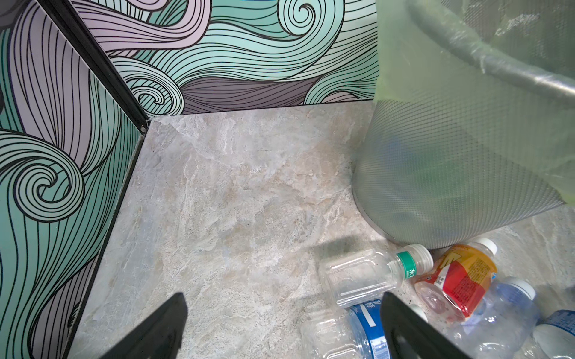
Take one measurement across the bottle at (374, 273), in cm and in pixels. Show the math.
Physical size ≈ 16.2 cm
Edge pixels: (322, 288), (431, 257)
Size in pixels = √((431 - 322)² + (288 - 257)²) = 113 px
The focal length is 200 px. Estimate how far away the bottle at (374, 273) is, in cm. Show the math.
Depth = focal length × physical size / size in pixels = 200 × 16.2 / 113 = 28.7 cm
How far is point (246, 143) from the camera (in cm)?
46.7
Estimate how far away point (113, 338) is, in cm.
28.8
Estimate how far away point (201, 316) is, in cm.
29.9
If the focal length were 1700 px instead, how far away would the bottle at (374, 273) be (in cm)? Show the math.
Depth = focal length × physical size / size in pixels = 1700 × 16.2 / 113 = 243.7 cm
